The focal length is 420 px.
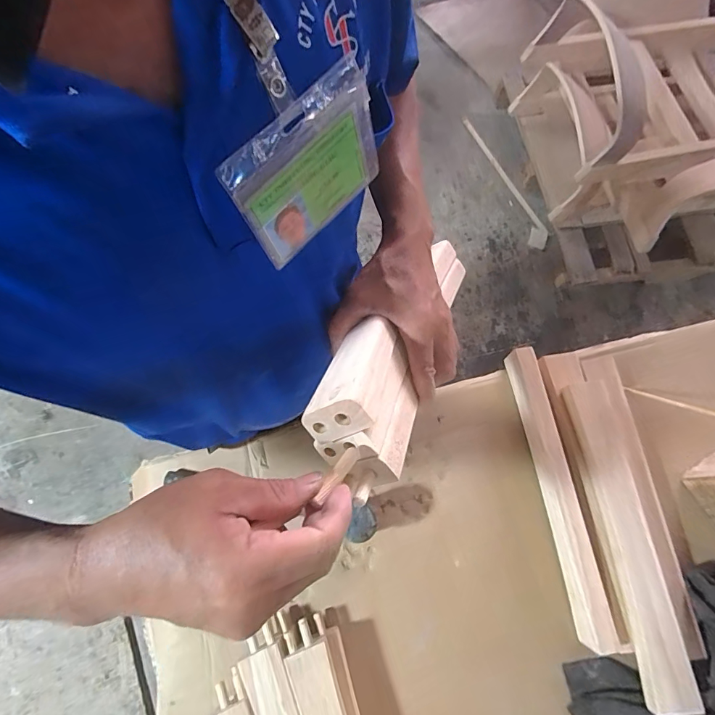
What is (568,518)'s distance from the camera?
0.516 metres

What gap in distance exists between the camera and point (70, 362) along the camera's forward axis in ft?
0.772

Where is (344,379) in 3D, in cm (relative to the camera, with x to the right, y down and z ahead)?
(-1.0, 1.6, 30.0)

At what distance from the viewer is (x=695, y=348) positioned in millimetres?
651

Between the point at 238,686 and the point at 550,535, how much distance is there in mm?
417

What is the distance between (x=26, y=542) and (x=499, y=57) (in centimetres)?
235.7

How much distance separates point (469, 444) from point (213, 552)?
44.8 cm

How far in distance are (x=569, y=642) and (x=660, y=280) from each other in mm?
1513

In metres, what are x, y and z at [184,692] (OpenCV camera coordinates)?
(-0.209, 0.405, 0.504)

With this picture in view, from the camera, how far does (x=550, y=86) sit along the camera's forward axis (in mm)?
1542

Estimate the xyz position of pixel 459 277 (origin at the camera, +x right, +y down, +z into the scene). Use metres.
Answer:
(0.142, -0.112, 0.581)

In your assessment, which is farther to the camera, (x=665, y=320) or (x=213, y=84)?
(x=665, y=320)

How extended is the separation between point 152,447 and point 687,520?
136.9 centimetres

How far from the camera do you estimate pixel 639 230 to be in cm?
124.8

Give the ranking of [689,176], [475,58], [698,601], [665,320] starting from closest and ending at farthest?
[698,601]
[689,176]
[665,320]
[475,58]

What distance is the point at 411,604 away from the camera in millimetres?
537

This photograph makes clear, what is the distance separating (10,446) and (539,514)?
1.650 meters

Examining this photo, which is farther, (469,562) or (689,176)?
(689,176)

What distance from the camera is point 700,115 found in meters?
1.336

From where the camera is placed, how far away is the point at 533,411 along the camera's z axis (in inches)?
22.25

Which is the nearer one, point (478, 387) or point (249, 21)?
point (249, 21)

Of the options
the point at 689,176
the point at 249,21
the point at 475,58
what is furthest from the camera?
the point at 475,58

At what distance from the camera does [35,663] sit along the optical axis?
0.626 meters
